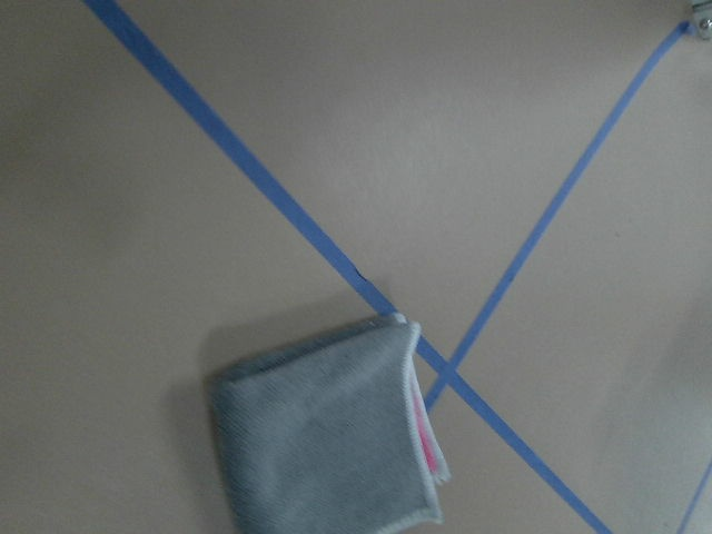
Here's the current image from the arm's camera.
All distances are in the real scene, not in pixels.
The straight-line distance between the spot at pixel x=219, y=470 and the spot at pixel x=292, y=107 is 207 millimeters.
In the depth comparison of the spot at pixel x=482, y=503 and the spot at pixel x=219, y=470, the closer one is the spot at pixel x=219, y=470.
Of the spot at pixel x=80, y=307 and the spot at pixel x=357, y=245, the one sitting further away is the spot at pixel x=357, y=245.
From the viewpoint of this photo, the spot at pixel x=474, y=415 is 358 millimeters away.
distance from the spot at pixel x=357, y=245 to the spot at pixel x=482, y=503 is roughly 202 millimeters
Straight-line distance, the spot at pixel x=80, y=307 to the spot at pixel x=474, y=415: 255 millimeters.
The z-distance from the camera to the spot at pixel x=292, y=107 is 299 millimeters.
